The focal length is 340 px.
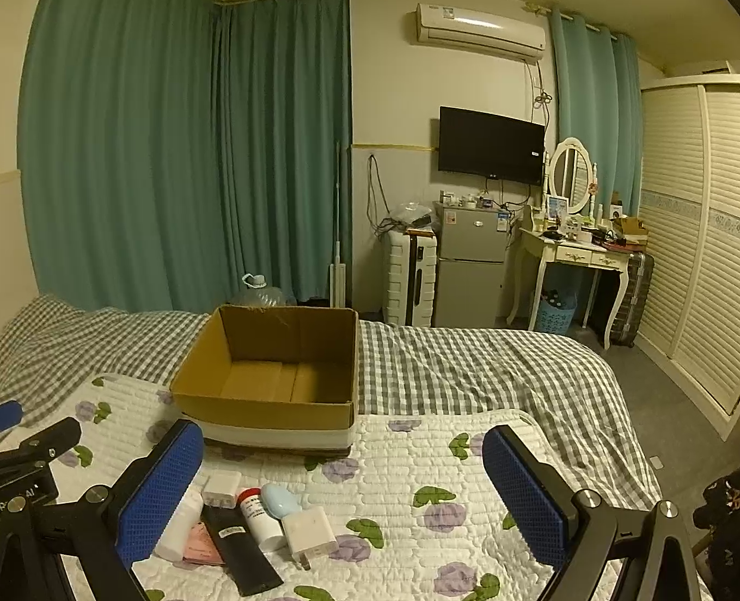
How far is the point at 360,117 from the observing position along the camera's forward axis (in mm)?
1968

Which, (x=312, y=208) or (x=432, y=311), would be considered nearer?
(x=432, y=311)

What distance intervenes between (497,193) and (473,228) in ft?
1.620

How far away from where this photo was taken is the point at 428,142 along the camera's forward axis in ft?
6.540

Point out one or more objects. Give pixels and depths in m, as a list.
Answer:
- white charger plug [221,490]: 0.309 m
- checked bedspread [454,365]: 0.567 m
- white bottle [179,528]: 0.246 m
- empty cardboard box [263,416]: 0.341 m
- fridge [470,267]: 1.873 m
- black tube [239,547]: 0.249 m

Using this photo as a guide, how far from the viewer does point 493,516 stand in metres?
0.307

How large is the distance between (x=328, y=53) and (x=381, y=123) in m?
0.641

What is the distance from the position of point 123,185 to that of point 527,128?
2316 mm

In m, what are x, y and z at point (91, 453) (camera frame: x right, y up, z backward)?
(-0.397, -0.212, -0.318)

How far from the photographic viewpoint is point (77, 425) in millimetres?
138

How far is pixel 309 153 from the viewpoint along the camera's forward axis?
2.099 metres

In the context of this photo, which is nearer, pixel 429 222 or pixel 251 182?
pixel 429 222

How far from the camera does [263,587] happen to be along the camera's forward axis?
0.685ft

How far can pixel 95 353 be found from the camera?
489 mm

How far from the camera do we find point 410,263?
184.8 cm

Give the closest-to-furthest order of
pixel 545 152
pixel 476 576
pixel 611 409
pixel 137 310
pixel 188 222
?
pixel 476 576, pixel 611 409, pixel 137 310, pixel 188 222, pixel 545 152

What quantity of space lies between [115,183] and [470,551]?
162.4 centimetres

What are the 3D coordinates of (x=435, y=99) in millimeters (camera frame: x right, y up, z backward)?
(448, 1309, -1883)
